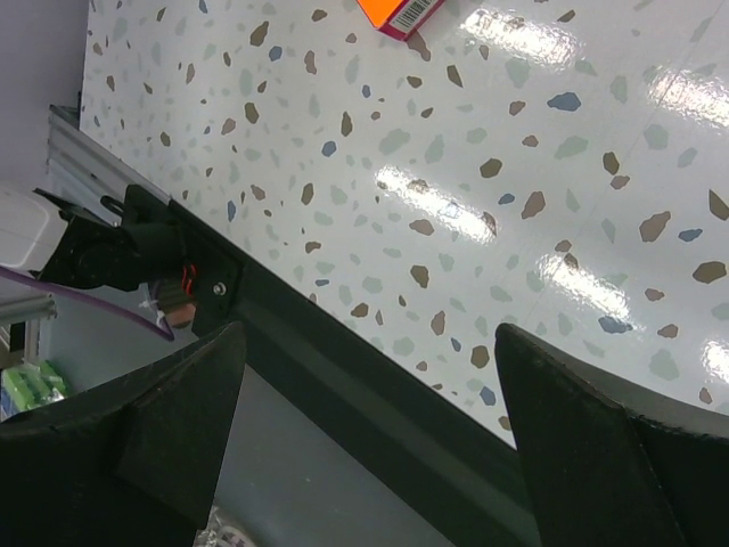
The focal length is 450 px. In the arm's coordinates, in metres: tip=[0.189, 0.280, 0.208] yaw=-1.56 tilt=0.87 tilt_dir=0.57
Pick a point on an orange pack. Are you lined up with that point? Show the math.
Orange pack: at (395, 17)
Where the gripper would land if it went straight down: (522, 265)
Error right in the picture ≈ -0.078 m
Error up in the picture ≈ 0.163 m
Picture right, in the arm's axes = (cos(yaw), sin(yaw)) = (cos(-1.56), sin(-1.56)) = (0.011, -1.000)
Picture up, in the arm's axes = (-sin(yaw), cos(yaw)) = (1.000, 0.011)
Move = error right × picture right + error up × picture up = -0.078 × (0.011, -1.000) + 0.163 × (1.000, 0.011) = (0.162, 0.080) m
Target = tip + move = (0.189, 0.280) + (0.162, 0.080) = (0.351, 0.360) m
Length of the move = √(0.162² + 0.080²) = 0.181 m
Lined up (within 0.02 m)? 0.181 ≥ 0.02, so no
